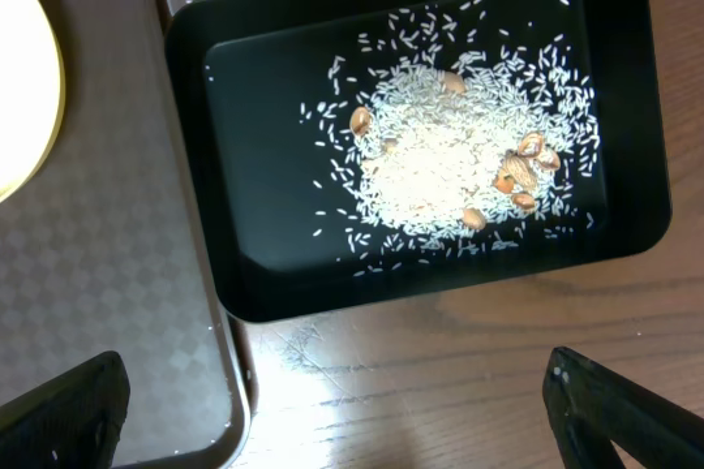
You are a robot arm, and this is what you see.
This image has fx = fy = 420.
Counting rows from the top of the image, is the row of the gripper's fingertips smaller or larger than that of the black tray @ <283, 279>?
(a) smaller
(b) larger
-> b
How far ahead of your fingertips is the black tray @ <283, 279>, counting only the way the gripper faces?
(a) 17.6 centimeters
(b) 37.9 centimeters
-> a
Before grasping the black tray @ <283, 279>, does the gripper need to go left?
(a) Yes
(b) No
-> a
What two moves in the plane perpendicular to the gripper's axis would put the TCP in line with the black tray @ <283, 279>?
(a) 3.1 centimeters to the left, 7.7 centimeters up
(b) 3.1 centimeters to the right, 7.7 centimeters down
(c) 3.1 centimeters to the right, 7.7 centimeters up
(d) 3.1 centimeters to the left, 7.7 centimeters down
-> d
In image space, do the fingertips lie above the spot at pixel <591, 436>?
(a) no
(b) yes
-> b
